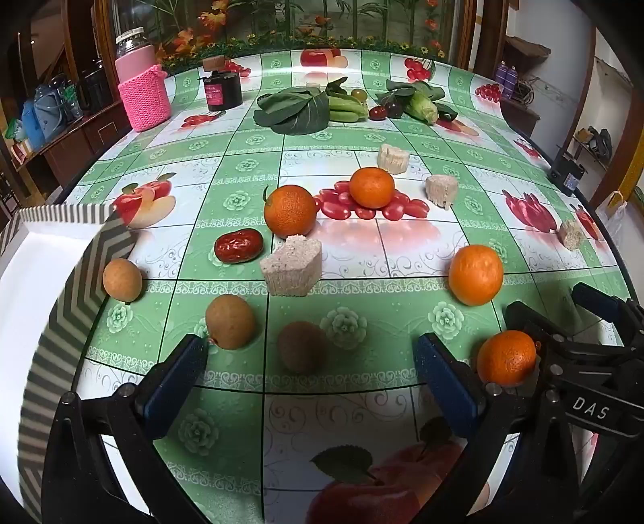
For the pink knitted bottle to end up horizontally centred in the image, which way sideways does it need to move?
Right
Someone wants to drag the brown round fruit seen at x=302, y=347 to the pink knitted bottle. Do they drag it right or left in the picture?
Left
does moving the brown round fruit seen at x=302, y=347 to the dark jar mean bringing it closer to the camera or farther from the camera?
Farther
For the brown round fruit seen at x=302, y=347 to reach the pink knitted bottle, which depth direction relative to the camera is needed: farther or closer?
Farther
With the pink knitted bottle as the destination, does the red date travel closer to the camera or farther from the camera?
Farther
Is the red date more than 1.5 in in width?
No
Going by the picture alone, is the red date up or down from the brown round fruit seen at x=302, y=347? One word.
Up
